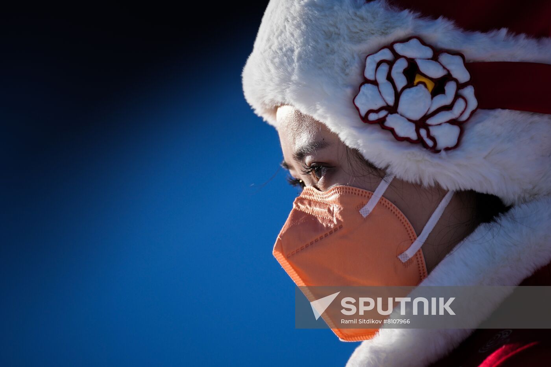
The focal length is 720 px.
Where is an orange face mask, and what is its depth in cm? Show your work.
Position in the image: (352, 243)
Opposite edges: (276, 240), (420, 246)
Apparent size = √((420 - 276)² + (246 - 240)²) = 144 px
Actual size ≈ 10.4 cm
Depth = focal length · actual size / apparent size = 720 · 10.4 / 144 = 52.0 cm
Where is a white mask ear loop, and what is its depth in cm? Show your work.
Position in the image: (426, 229)
Opposite edges: (403, 262), (453, 192)
Apparent size = √((453 - 403)² + (262 - 192)²) = 86 px
Actual size ≈ 6.1 cm
Depth = focal length · actual size / apparent size = 720 · 6.1 / 86 = 51.1 cm
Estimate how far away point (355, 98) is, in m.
0.488
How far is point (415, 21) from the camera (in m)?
0.484
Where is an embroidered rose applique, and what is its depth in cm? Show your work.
Position in the image: (417, 94)
Opposite edges: (365, 69), (468, 117)
Apparent size = √((468 - 365)² + (117 - 69)²) = 114 px
Actual size ≈ 7.6 cm
Depth = focal length · actual size / apparent size = 720 · 7.6 / 114 = 48.0 cm
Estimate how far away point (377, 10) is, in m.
0.488
